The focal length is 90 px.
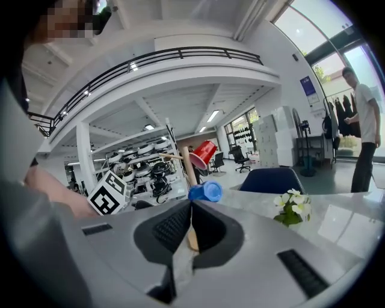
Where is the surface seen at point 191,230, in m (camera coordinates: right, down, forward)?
(-0.013, 0.319, 0.317)

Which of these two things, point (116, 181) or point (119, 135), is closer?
point (116, 181)

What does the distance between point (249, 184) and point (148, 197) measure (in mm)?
1865

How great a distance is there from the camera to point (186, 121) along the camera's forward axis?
14.318 feet

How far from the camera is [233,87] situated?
7.501 ft

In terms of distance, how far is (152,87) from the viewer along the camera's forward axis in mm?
1334

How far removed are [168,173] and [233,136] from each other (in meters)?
4.53

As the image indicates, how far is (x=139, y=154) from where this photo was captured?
147.1cm

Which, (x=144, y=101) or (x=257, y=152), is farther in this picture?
(x=257, y=152)

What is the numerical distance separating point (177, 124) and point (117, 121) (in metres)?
2.70

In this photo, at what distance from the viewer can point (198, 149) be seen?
266 mm

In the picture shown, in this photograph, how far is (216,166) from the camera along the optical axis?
3801 mm

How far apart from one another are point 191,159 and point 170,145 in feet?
4.54

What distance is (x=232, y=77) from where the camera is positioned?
4.866ft

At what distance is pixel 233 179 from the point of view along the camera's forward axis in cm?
292.6

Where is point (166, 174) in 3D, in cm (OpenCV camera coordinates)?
(-49.5, 34.2, 152.2)

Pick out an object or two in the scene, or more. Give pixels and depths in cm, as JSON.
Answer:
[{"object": "red cup", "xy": [205, 154], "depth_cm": 25.7}]

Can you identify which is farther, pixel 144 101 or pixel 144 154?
pixel 144 101
